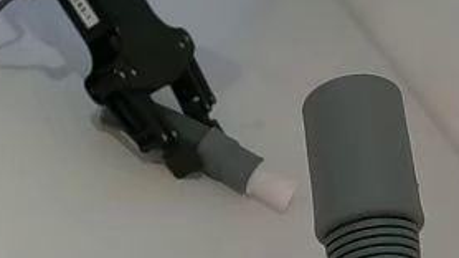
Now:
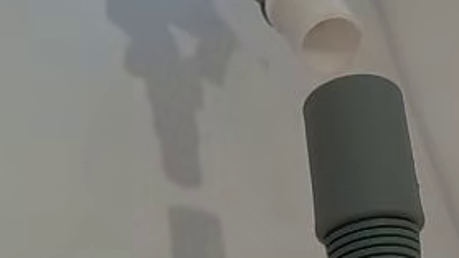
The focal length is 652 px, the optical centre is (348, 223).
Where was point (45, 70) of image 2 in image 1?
[44, 212]
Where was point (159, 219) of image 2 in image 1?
out of view
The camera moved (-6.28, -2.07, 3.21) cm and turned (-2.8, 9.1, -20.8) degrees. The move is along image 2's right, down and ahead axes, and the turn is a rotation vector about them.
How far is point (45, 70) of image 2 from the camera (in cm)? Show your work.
In image 1: (44, 212)
Lens distortion: small
Without the rotation = (44, 212) rotated by (2.8, -9.1, 20.8) degrees = (-60, 40)
Disparity in x = -60 − 45 = -105 px
Pixels from centre = -60 − 348 = -408 px
Depth = (focal length × move right − pixels from centre × move ahead) ÷ disparity = (652 × (-6.28) − (-408) × 3.21) ÷ (-105) = (-4094.56 − (-1309.68)) ÷ (-105) = -2784.88 ÷ (-105) = 26.5 cm
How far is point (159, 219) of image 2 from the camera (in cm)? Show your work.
In image 1: out of view, so can't triangulate
Estimated depth ≈ 26.9 cm
